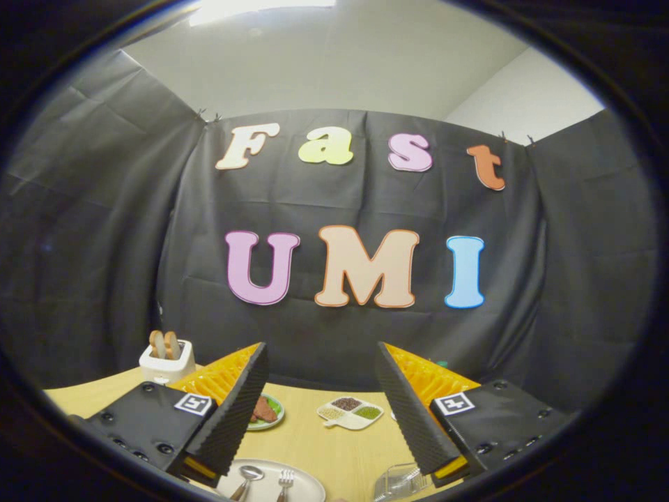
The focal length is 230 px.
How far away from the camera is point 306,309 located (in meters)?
0.807

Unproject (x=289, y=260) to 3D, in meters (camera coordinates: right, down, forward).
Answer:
(-0.168, 0.040, 0.845)

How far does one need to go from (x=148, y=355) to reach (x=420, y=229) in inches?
40.14

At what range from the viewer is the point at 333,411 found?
1.657 ft

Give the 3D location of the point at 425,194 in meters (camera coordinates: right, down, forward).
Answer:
(0.380, -0.271, 0.878)

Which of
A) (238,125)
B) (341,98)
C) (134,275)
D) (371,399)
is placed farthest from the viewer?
(341,98)

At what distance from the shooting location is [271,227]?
2.893 ft

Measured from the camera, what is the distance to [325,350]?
2.536ft

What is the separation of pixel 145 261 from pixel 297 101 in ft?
5.764

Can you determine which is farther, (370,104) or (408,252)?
(370,104)

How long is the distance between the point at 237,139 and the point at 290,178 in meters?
0.480

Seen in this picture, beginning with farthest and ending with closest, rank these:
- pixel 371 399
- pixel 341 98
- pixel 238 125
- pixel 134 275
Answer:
pixel 341 98 → pixel 238 125 → pixel 134 275 → pixel 371 399

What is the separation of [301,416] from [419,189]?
1.029 m

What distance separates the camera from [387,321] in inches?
30.65

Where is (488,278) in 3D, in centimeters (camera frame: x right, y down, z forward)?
(62.6, 12.0, 76.8)

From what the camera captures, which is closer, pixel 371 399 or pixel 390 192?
pixel 371 399

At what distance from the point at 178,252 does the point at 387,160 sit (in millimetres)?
1044

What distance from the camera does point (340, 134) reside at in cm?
97.9

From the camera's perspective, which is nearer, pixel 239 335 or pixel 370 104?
pixel 239 335

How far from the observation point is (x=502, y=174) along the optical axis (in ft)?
2.869

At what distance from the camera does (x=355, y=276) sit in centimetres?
82.0

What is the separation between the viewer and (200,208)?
0.899 meters

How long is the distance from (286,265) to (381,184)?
539 millimetres
